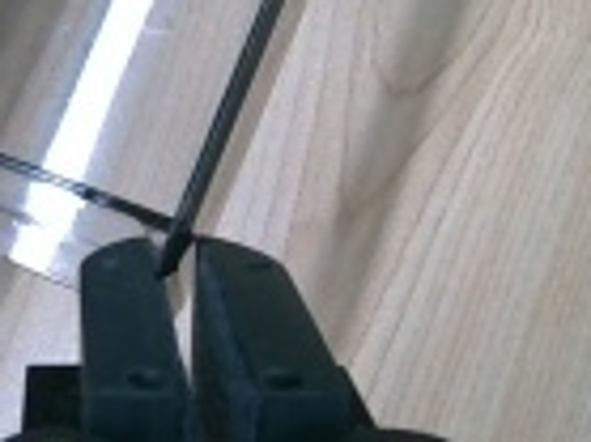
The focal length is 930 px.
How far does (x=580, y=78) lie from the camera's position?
0.208 metres

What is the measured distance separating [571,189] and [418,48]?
42 mm

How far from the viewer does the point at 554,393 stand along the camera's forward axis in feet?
0.623

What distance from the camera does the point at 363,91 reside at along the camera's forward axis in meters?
0.205

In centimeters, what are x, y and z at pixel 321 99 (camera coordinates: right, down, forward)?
(0.4, -2.6, 20.4)

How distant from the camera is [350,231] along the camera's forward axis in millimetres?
197

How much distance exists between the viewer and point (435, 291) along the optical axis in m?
0.194

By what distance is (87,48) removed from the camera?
20.6cm

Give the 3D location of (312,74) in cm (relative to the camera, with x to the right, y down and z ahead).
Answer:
(0.2, -3.1, 20.6)

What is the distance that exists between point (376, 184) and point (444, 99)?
0.91 inches

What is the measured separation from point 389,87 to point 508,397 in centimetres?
6.8

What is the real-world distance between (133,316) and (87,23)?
0.133 meters

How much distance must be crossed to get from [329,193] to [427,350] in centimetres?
3.7

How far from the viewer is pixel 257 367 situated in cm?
8.2

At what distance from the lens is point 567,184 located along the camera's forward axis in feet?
0.660

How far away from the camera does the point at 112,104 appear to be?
20.2 centimetres

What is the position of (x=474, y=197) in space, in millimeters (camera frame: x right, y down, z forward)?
(34, -4, 200)

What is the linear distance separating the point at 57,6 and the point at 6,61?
0.057 ft
